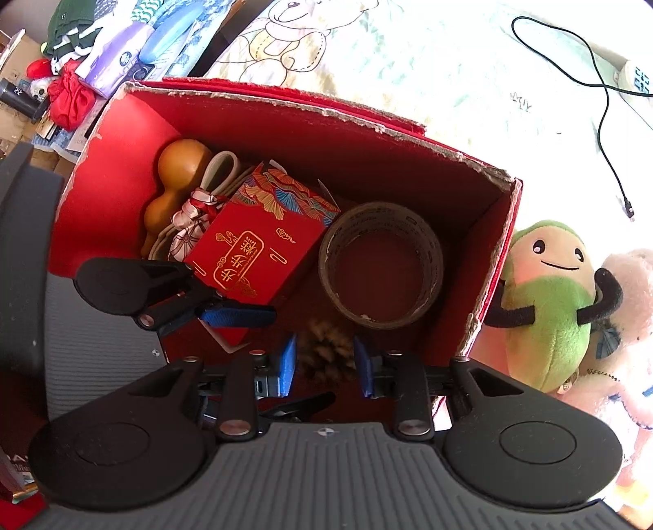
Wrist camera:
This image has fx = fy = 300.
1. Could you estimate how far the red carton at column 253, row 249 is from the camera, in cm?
22.2
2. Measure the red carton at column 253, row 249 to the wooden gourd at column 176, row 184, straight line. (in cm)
10.9
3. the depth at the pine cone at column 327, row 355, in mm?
212
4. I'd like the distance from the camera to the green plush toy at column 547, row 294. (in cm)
14.5
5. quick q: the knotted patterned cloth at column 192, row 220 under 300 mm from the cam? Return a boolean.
true
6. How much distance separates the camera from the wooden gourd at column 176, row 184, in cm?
24.9
